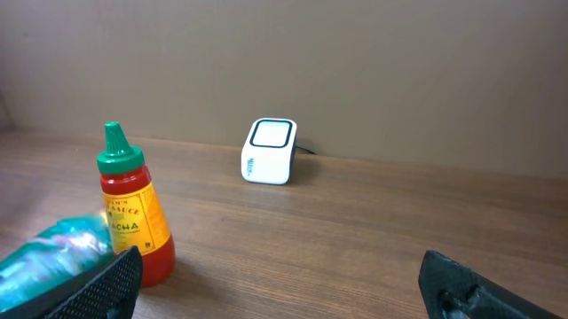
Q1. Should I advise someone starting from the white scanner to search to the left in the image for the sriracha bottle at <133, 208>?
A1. Yes

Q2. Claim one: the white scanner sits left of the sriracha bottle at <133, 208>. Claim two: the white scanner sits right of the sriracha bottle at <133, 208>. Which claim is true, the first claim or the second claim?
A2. The second claim

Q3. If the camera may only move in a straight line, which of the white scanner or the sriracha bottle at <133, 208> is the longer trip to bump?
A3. The white scanner

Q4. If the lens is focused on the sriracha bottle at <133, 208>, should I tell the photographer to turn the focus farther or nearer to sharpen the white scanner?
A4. Farther

